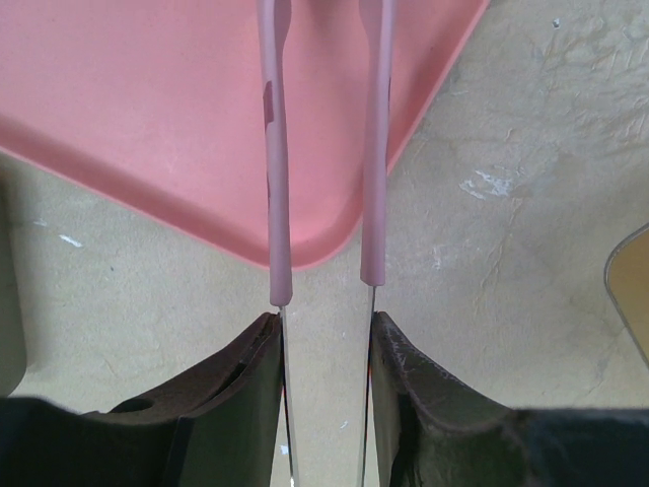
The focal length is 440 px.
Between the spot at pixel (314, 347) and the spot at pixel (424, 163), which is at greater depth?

The spot at pixel (314, 347)

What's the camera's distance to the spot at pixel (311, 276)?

211 mm

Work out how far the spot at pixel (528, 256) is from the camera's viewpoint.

212 mm

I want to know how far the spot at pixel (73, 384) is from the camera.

226 mm

